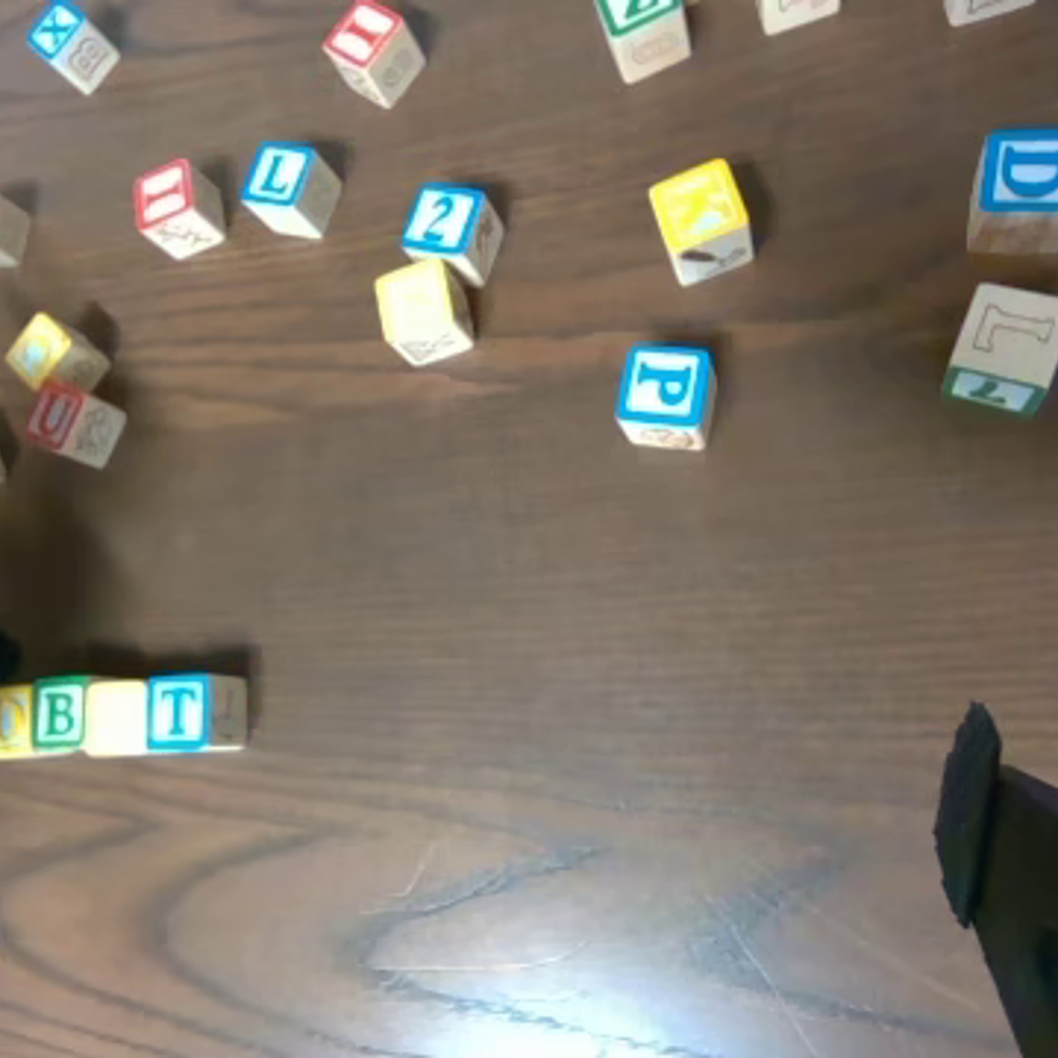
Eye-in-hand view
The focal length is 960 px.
Q1. Tell me the width of the yellow block at (x=700, y=216) in the real world.
A1. About 3 cm.

Q2. Can you estimate how far the red-lettered cube at (x=74, y=427) is from the yellow block at (x=700, y=216)?
A2. About 29 cm, straight-line.

Q3. Now determine: the yellow block at (x=700, y=216) or the red-lettered cube at (x=74, y=427), which is farther from the camera?
A3. My answer is the red-lettered cube.

